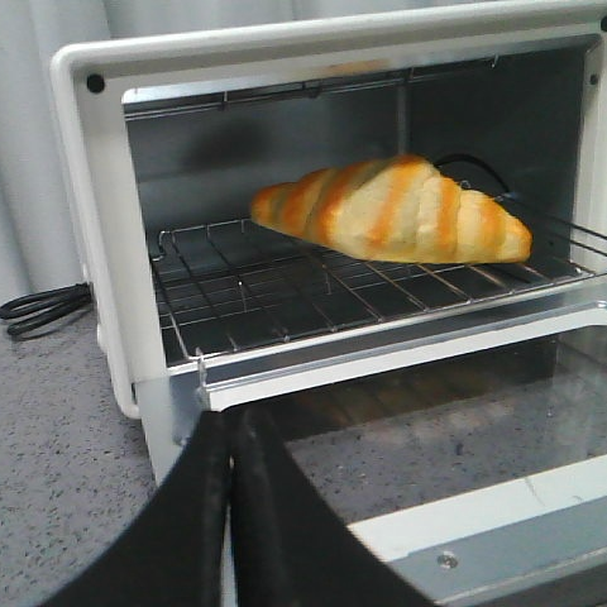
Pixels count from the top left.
[request] Which side of the fingers is the bread at (392, 209) on, and how far over in centimeters?
[reply] About 8.6 cm to the right.
[request] Advance the TCP 30 cm along its approach direction: would it remain short of the bread at (392, 209)? Reply YES or NO.
[reply] NO
